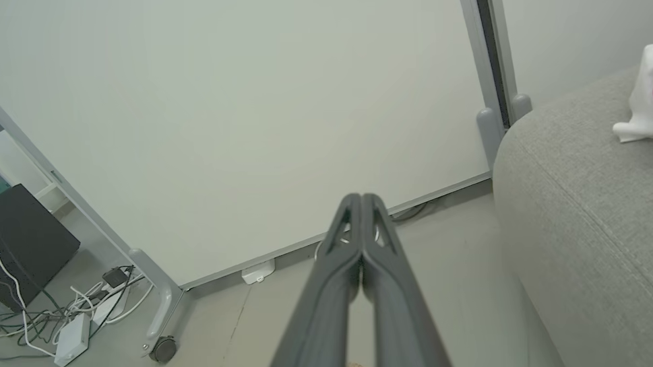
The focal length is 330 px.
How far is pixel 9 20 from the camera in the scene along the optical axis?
2.168 ft

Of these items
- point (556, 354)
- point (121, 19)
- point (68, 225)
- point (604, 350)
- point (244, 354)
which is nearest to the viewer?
point (604, 350)

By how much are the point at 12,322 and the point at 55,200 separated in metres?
1.397

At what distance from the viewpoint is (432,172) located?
0.780m

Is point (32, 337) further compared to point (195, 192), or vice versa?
point (32, 337)

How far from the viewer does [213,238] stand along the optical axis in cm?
90.8

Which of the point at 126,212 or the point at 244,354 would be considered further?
the point at 126,212

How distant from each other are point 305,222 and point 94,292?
1051 mm

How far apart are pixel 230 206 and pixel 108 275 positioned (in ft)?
2.648

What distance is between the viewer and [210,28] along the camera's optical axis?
2.133 ft

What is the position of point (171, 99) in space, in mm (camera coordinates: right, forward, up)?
(-322, 725, 176)

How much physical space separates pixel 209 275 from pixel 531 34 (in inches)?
39.50

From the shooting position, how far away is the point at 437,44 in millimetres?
639

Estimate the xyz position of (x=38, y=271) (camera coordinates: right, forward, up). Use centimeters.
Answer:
(-149.8, 181.3, -45.7)

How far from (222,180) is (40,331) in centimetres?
119.3

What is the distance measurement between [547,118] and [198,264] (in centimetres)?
91.0

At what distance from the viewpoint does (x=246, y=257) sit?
0.938 metres

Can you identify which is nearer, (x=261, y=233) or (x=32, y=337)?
(x=261, y=233)

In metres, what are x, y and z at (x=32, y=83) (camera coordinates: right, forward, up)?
(-0.607, 0.723, 0.206)

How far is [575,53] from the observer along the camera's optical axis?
0.627 m

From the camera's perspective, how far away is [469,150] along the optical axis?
2.459 ft

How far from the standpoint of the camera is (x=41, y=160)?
0.805 metres

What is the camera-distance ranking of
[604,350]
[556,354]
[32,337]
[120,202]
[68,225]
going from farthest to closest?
[68,225] → [32,337] → [120,202] → [556,354] → [604,350]
